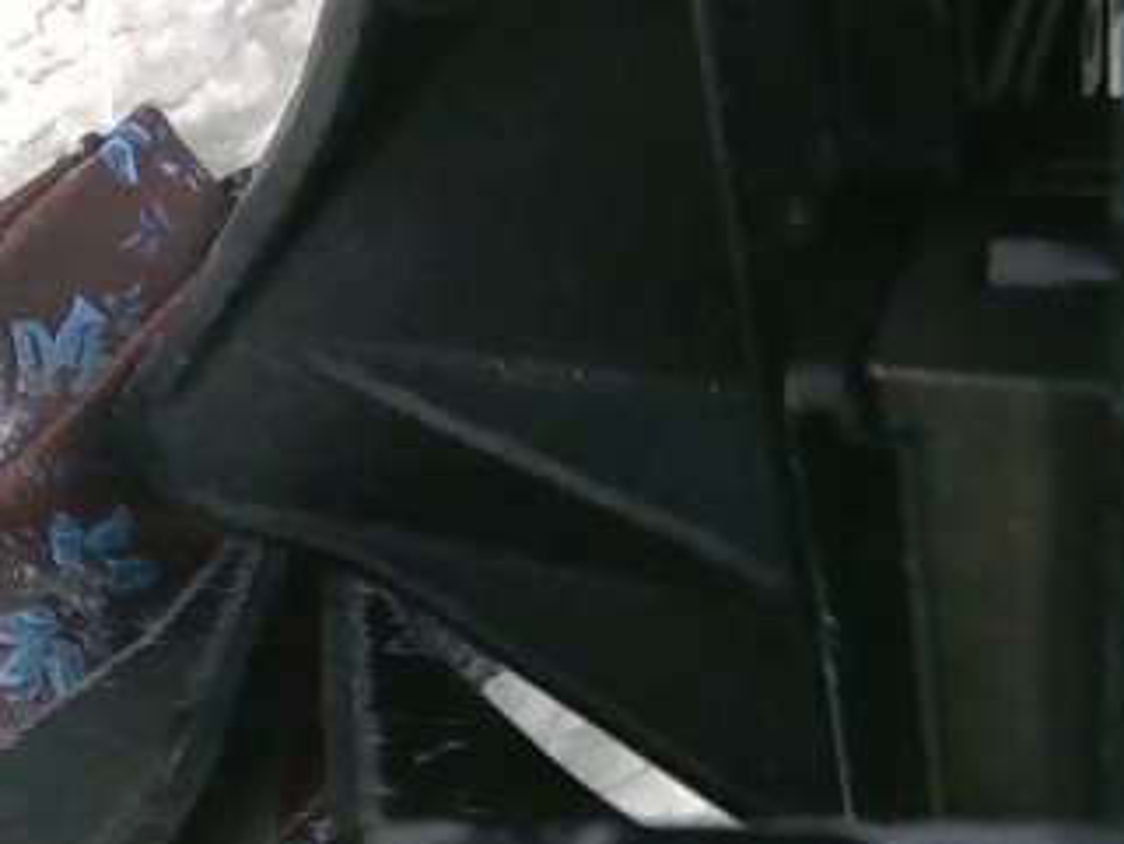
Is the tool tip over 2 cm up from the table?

Yes.

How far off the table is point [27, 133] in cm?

0.0

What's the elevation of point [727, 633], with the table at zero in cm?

9.7

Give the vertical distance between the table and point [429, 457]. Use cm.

8.0

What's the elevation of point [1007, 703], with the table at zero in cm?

13.2

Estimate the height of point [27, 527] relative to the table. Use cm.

4.2

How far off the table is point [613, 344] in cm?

10.0

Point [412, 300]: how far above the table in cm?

8.8

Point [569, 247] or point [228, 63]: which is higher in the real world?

point [569, 247]

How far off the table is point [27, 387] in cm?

3.7

